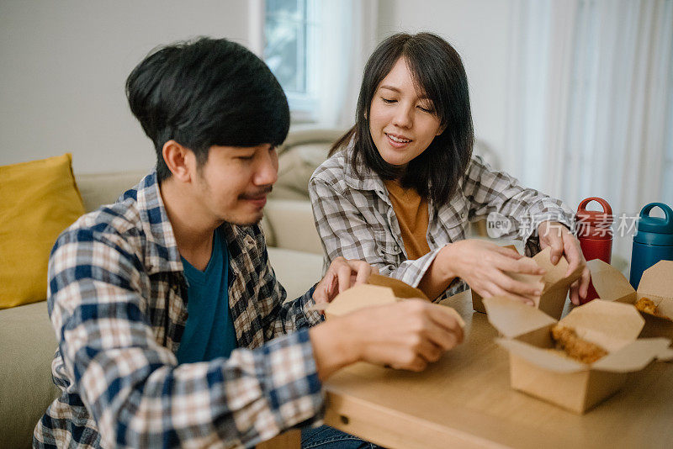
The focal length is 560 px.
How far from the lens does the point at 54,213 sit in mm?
1856

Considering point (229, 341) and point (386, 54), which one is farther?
point (386, 54)

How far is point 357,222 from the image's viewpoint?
1.37 metres

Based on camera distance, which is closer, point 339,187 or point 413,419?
point 413,419

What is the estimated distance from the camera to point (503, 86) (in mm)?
3740

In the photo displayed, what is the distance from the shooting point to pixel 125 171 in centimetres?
248

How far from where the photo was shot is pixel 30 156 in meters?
2.19

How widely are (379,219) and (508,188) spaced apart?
1.41 ft

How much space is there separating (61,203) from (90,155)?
59 centimetres

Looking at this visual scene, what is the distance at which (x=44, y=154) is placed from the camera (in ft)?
7.34

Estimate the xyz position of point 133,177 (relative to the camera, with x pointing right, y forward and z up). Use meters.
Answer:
(-0.83, 2.29, 0.19)

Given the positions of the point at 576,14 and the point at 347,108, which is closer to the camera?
the point at 576,14

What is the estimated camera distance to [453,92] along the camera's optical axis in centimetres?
141

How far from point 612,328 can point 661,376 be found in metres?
0.11

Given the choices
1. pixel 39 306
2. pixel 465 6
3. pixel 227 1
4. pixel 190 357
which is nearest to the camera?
pixel 190 357

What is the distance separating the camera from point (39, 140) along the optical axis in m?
2.22

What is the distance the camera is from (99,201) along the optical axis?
2148 millimetres

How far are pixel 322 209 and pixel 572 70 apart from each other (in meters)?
2.58

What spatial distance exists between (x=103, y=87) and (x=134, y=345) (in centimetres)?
207

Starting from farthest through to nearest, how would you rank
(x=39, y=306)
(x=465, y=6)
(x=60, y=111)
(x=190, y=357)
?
(x=465, y=6), (x=60, y=111), (x=39, y=306), (x=190, y=357)

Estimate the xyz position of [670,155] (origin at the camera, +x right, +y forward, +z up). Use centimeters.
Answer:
(194, 326, 40)

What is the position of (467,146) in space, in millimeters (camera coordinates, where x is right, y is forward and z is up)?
(358, 1535, 213)

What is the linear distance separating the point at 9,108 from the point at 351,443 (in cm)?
182
